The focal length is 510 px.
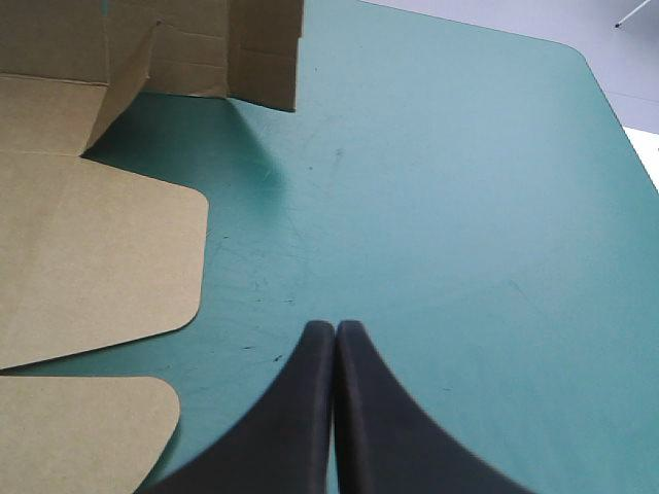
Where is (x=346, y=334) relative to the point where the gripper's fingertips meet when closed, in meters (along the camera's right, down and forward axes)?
(0.003, -0.008, -0.013)

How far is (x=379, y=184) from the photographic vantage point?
428 millimetres

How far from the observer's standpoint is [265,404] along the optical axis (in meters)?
0.082

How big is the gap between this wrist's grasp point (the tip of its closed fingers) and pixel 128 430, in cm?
18.4

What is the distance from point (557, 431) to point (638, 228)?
0.238 meters

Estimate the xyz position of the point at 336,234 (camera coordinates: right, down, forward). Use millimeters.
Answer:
(6, 8, 380)

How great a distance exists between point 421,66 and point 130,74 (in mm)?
326

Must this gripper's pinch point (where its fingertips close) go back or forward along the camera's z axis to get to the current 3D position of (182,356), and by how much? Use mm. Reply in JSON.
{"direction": "forward", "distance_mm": 168}

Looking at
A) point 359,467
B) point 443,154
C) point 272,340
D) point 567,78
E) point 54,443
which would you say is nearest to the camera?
point 359,467

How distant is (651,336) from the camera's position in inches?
14.55

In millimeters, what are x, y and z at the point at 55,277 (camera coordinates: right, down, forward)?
(-164, 33, 309)

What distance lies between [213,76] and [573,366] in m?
0.368

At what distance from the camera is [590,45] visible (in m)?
2.088

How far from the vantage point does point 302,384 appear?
89 mm

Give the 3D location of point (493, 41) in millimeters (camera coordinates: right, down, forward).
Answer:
(218, -240, 676)

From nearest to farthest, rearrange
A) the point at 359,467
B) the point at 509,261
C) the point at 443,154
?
1. the point at 359,467
2. the point at 509,261
3. the point at 443,154

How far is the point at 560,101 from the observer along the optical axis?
59.5cm

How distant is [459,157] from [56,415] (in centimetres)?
37.5

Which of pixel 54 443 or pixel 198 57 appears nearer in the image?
pixel 54 443

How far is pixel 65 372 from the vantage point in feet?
0.893

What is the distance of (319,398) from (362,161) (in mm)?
374

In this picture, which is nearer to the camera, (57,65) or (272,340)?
(272,340)

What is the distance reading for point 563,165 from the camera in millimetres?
503

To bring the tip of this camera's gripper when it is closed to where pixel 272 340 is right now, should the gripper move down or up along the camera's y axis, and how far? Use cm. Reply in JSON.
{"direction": "down", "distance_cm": 3.9}

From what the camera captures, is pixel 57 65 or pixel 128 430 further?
pixel 57 65

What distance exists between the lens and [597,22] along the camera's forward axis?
89.59 inches

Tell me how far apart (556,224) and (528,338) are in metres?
0.131
